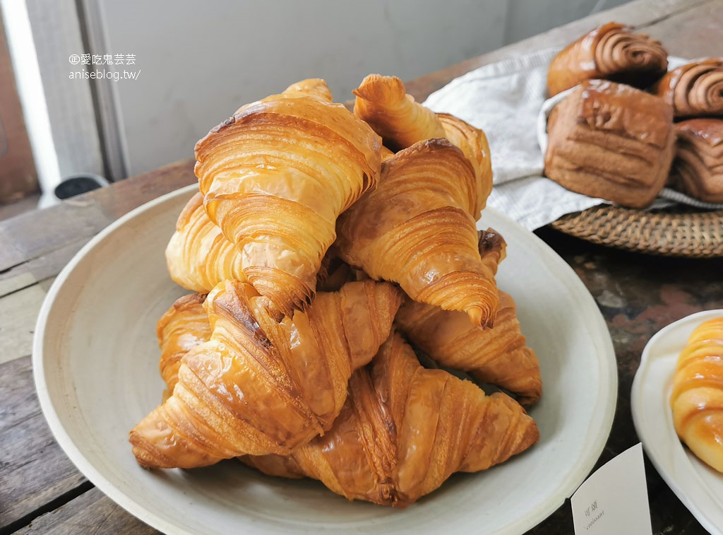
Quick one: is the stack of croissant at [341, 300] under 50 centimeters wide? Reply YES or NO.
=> YES
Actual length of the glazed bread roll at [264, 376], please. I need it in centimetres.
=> 13.6
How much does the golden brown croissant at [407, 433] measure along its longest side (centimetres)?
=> 12.9
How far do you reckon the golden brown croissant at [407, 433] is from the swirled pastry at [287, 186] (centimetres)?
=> 12.5
